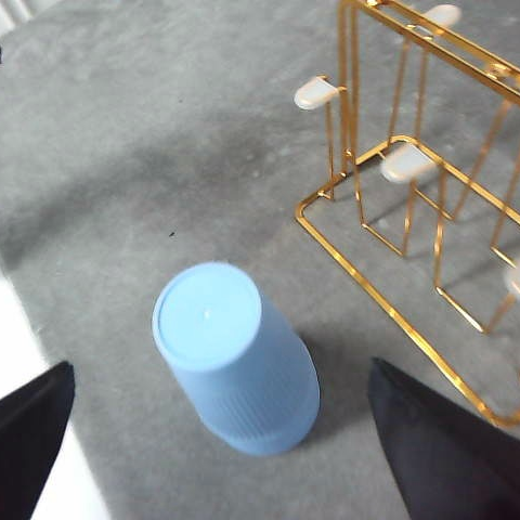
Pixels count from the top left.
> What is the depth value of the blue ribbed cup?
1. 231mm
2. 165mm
1.
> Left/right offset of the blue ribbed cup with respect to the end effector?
Right: 5mm.
